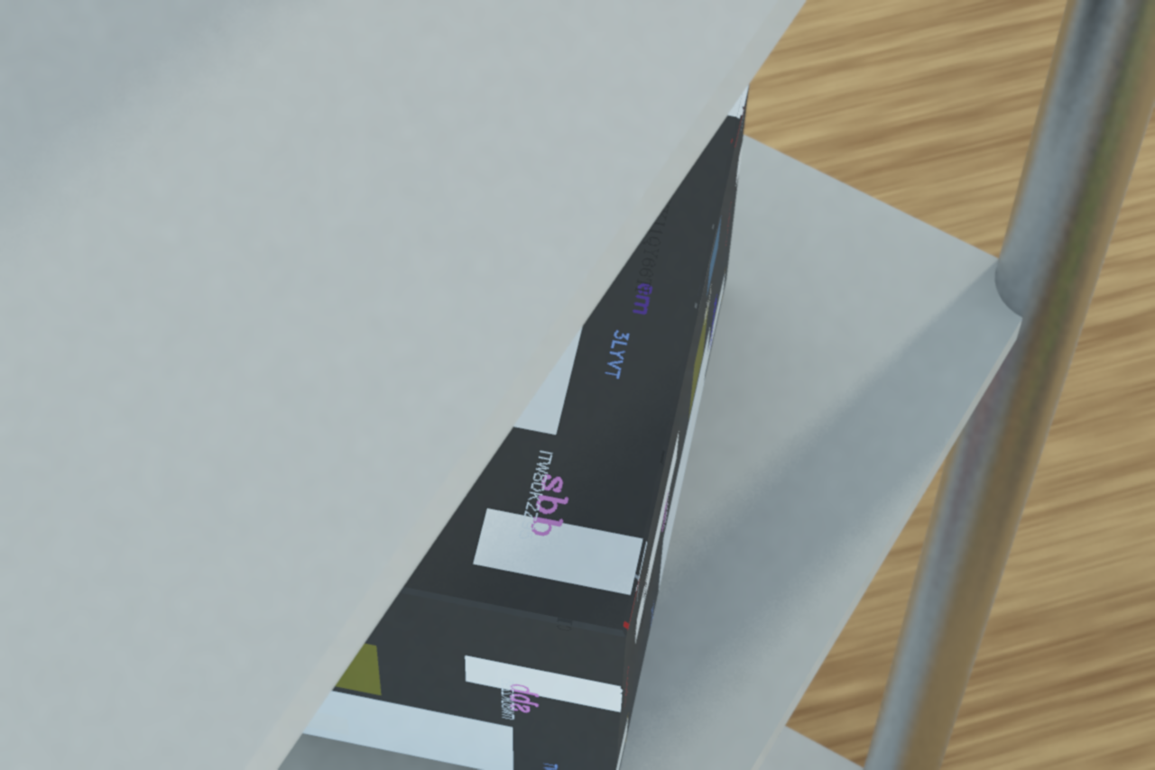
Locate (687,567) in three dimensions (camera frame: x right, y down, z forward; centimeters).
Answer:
(2.1, 3.6, 58.1)

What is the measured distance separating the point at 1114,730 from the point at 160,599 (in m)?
0.641

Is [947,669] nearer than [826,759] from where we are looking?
Yes

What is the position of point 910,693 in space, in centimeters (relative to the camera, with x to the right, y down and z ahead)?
(8.7, 8.1, 77.8)

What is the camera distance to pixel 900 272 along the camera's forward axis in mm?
616

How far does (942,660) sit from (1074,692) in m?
0.139

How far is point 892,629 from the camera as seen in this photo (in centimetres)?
89.0

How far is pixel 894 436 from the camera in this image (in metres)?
0.596

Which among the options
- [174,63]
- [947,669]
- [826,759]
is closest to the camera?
[174,63]

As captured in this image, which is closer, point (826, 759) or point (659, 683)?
point (659, 683)

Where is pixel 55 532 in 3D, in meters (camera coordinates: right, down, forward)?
(-0.048, 0.014, 0.273)

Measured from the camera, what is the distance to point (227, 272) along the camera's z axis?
288mm

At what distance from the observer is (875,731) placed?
0.820 m

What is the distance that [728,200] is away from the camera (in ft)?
1.834

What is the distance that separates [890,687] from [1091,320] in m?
0.202

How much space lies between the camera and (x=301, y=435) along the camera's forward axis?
27.9 centimetres

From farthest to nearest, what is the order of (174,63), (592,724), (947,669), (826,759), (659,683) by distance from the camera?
(826,759), (947,669), (659,683), (592,724), (174,63)

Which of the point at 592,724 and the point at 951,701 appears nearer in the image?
the point at 592,724

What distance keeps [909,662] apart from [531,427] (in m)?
0.277

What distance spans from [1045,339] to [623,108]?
33.1 centimetres

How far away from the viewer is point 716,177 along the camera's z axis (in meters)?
0.540

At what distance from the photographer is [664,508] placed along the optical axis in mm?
540

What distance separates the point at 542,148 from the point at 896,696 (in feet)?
1.674
